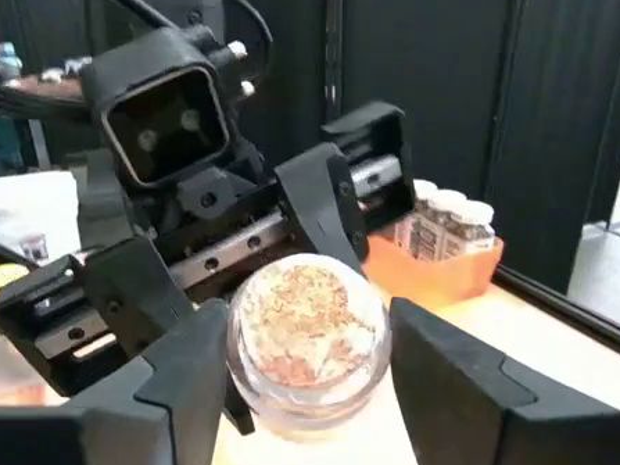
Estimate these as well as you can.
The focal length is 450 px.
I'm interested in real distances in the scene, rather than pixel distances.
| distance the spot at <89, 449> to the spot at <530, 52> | 1.64 metres |
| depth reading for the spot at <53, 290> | 0.16 metres |
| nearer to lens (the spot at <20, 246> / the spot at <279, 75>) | the spot at <279, 75> |
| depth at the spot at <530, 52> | 1.42 metres |
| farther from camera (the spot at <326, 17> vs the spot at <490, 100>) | the spot at <490, 100> |
